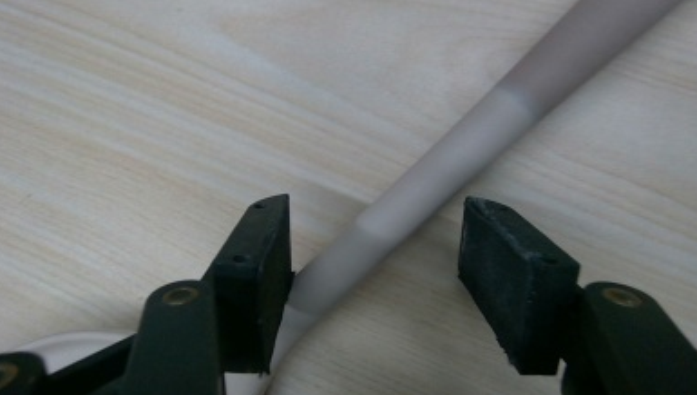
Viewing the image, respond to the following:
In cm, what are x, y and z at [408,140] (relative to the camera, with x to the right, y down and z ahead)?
(1.8, -1.7, 12.0)

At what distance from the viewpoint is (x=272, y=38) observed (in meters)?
0.13

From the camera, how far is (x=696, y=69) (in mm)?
113

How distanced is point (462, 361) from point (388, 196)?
0.169ft

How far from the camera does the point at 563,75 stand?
0.310 ft

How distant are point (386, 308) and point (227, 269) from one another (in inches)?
2.40

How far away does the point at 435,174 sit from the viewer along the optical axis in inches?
3.71

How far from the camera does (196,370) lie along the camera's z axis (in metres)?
0.05

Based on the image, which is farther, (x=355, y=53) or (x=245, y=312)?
(x=355, y=53)

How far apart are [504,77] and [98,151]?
13.3 centimetres

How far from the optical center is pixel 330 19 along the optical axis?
0.418ft

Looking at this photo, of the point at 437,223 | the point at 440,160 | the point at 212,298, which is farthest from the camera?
the point at 437,223

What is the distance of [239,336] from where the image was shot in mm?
71

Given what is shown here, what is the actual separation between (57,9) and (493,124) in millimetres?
155

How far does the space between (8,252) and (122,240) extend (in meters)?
0.04

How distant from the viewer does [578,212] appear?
0.369 feet

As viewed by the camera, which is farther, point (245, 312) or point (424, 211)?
point (424, 211)

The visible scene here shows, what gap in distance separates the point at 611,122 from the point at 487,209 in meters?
0.06

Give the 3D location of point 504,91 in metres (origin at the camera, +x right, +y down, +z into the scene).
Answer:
(0.045, -0.030, 0.113)

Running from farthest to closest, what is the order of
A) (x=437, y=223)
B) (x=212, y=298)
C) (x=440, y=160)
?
1. (x=437, y=223)
2. (x=440, y=160)
3. (x=212, y=298)

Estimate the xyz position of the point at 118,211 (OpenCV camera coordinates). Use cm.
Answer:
(-7.6, 0.5, 12.8)

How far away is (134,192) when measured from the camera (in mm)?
128

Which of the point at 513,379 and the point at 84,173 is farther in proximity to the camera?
the point at 84,173
